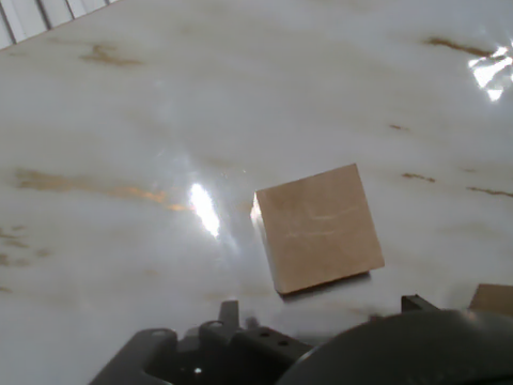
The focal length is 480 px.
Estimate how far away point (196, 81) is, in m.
0.339
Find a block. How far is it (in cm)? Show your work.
Location: (322, 245)
Endpoints: (265, 244), (370, 215)
Apparent span = √((370 − 265)² + (244 − 215)²) = 109 px
True span ≈ 5.9 cm
Distance = focal length × true span / apparent span = 480 × 5.9 / 109 = 26.0 cm
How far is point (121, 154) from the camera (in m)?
0.332
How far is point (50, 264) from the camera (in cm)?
32.2
